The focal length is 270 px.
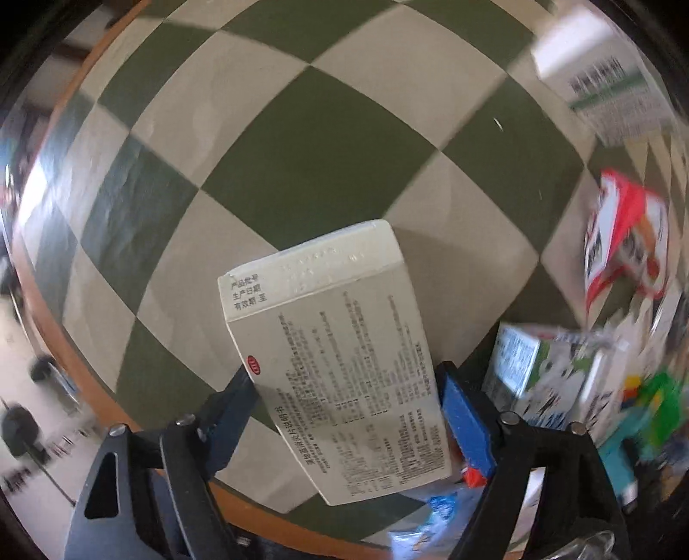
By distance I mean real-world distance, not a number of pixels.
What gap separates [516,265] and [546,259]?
28mm

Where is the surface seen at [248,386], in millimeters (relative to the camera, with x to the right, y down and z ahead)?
(-46, 43, 110)

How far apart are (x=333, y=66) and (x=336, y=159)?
6.3 cm

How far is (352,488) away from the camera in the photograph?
126 mm

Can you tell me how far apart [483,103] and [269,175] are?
5.55 inches

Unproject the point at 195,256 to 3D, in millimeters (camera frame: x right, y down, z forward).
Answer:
(-89, -21, 136)

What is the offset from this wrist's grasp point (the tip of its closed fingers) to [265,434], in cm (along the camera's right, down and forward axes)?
(-5.8, 6.5, 3.0)

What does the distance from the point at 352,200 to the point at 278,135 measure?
0.185 feet

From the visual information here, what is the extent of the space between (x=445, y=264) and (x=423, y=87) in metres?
0.108

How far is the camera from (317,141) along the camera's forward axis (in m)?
0.127

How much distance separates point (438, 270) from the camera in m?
0.144

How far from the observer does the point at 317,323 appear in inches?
4.12

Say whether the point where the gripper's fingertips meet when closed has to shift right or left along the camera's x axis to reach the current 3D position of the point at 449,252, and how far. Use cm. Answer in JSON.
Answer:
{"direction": "right", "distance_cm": 5.7}

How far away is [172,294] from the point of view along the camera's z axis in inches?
5.55

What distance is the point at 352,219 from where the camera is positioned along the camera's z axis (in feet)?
0.451

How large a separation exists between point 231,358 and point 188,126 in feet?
0.490

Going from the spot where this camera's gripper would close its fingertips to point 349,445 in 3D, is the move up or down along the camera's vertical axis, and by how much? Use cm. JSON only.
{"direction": "down", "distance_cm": 4.3}

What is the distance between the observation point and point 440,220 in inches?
5.42

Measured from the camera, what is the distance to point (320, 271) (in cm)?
10.3

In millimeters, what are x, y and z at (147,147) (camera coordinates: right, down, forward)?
(-132, -96, 117)

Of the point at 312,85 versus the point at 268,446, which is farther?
the point at 268,446

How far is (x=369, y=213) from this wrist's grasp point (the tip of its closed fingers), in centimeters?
7.8

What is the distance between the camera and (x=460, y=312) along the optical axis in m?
0.150
